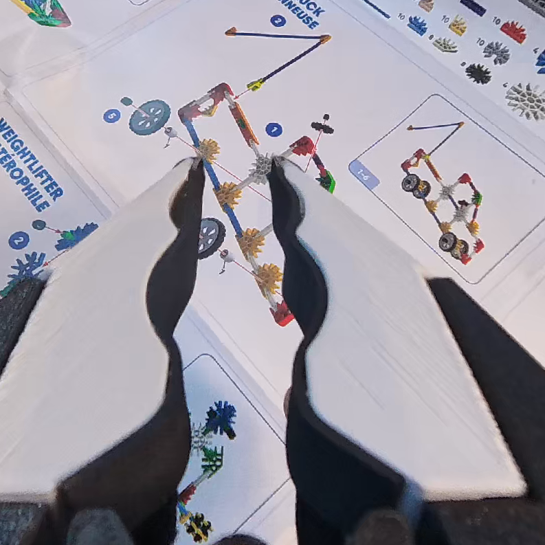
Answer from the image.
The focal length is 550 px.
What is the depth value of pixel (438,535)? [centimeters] approximately 6.6 cm
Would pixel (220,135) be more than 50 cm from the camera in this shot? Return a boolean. false
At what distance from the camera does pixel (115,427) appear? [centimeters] approximately 7.1 cm
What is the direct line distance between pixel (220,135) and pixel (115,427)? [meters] approximately 0.163 m
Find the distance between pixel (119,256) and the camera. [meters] approximately 0.098 m
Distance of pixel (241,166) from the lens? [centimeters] approximately 21.2 cm
